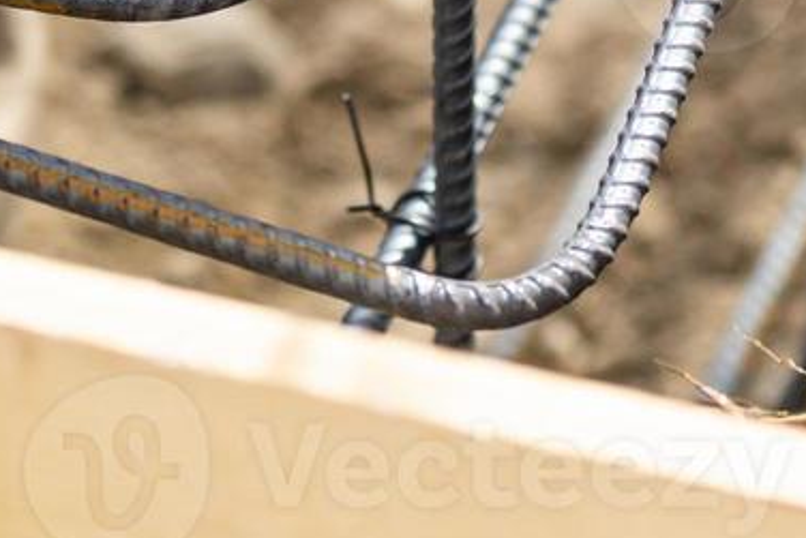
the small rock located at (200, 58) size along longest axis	0.06m
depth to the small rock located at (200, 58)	1.23m
